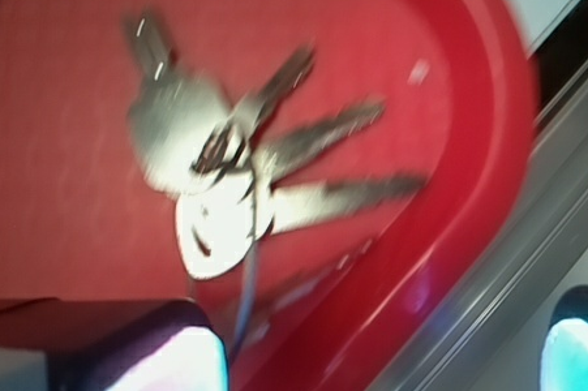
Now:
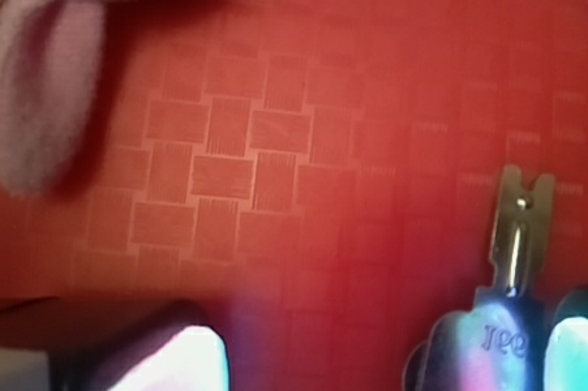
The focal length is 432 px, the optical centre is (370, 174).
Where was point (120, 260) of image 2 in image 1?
[7, 88]
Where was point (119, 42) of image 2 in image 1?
out of view
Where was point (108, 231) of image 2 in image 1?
[0, 73]
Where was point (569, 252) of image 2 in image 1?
[280, 53]
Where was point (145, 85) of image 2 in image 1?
out of view
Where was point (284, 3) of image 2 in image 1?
out of view
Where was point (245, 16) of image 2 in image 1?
out of view
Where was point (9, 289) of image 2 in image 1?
out of view
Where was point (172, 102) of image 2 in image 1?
out of view
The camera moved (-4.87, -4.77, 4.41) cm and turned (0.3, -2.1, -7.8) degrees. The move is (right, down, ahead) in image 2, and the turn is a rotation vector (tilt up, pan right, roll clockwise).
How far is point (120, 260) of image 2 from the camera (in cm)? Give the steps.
Same point in image 1: (7, 88)
Lens distortion: too large to triangulate
Depth by eye ≈ 6.4 cm
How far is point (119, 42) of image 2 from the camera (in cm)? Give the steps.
Same point in image 1: out of view, so can't triangulate
Depth by eye ≈ 6.8 cm
